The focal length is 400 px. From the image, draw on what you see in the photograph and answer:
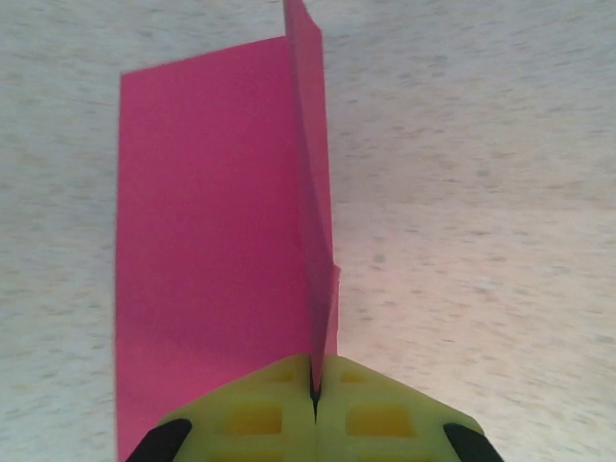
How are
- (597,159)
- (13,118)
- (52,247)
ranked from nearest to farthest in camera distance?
1. (597,159)
2. (52,247)
3. (13,118)

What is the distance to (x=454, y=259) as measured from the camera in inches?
9.58

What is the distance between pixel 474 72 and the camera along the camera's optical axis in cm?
26.4

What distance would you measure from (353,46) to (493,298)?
19.0 cm

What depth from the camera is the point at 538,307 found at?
0.766 ft

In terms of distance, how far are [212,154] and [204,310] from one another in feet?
0.327

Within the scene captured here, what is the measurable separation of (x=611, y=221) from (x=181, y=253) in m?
0.266

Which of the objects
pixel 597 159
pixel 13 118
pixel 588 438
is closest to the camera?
pixel 588 438

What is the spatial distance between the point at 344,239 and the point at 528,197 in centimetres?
11.7

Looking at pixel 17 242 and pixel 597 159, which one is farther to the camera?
pixel 17 242

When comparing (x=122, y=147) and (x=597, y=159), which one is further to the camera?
(x=122, y=147)

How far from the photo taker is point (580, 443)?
0.717 ft

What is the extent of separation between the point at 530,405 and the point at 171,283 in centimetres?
22.3

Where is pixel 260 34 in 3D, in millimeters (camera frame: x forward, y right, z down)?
(284, -34, -140)

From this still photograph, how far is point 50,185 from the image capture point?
0.278 metres

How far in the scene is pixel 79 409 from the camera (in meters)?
0.248

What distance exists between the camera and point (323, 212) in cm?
25.1

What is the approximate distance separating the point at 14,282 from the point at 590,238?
370 mm

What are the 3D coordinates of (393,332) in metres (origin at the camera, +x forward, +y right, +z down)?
(0.239, 0.051, 0.061)

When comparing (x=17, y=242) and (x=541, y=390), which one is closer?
(x=541, y=390)

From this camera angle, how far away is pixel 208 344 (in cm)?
23.7

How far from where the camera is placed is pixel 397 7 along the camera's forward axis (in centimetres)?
27.8

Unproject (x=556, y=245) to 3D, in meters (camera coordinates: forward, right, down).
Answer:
(0.239, 0.151, 0.009)
